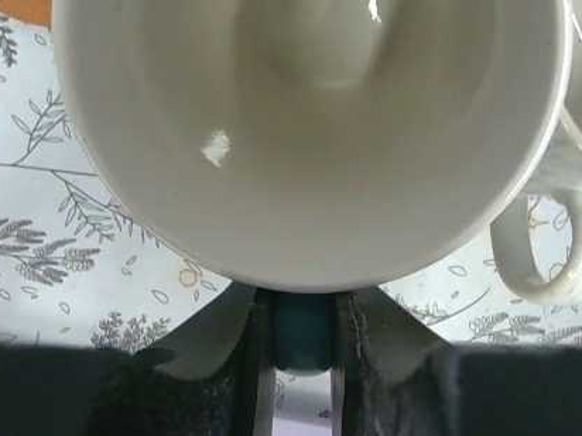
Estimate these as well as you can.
Q: What is the true 3D distance from the spot at pixel (314, 304) to the spot at pixel (7, 367)? Report lengths in cm.
A: About 8.6 centimeters.
Q: What is the depth value of the spot at pixel (548, 246)? Report lengths in cm.
A: About 25.1 centimeters.
Q: What is the distance between the camera and the spot at pixel (280, 218)? Report lengths in cm.
A: About 11.0 centimeters.
Q: Compare the depth of the spot at pixel (157, 384) and the spot at pixel (136, 195); which is closer to the camera?
A: The spot at pixel (157, 384).
Q: quick check: the spot at pixel (7, 367) or the spot at pixel (424, 88) closer to cam?
A: The spot at pixel (7, 367).
Q: how far away is the spot at pixel (314, 304) from the camera in this shot
Report lengths in cm.
A: About 11.7 centimeters.
